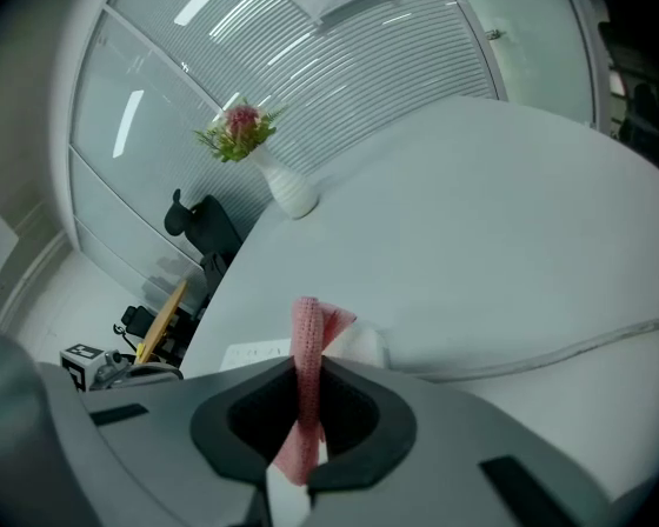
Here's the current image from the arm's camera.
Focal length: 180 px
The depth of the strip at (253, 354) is 0.199 meters.
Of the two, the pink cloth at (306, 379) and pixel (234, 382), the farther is the pink cloth at (306, 379).
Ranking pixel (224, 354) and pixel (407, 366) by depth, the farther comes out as pixel (224, 354).
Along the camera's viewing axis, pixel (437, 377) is 0.112 meters out.
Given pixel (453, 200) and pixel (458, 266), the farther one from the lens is pixel (453, 200).
